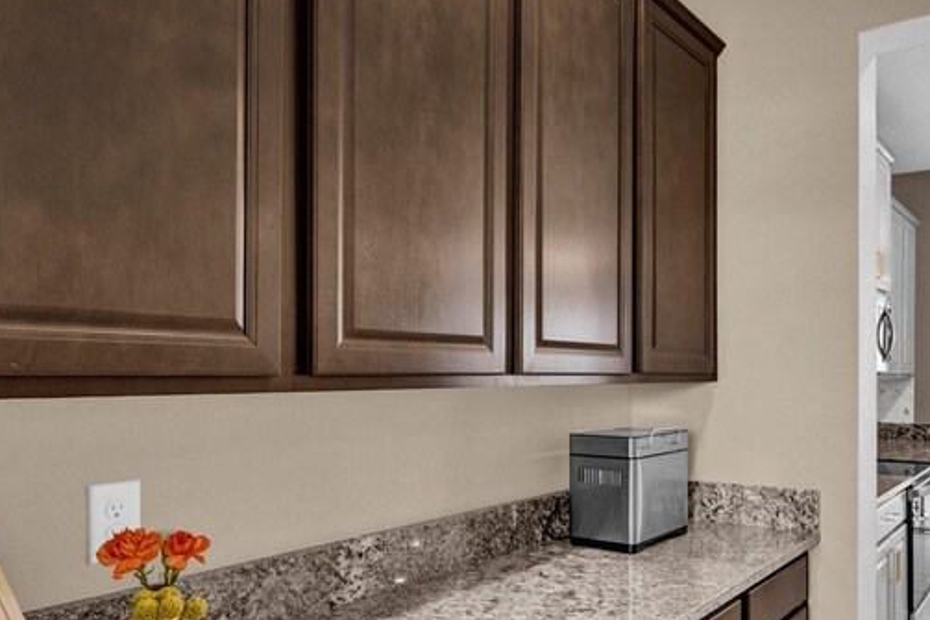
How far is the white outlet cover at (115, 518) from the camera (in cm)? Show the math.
Opposite edges: (95, 484), (96, 564)
True size: about 12.3 cm
Apparent size = sqrt((96 - 95)^2 + (564 - 484)^2) = 80 px
Focal length: about 760 px
Depth = focal length * true size / apparent size = 760 * 12.3 / 80 = 116.8 cm
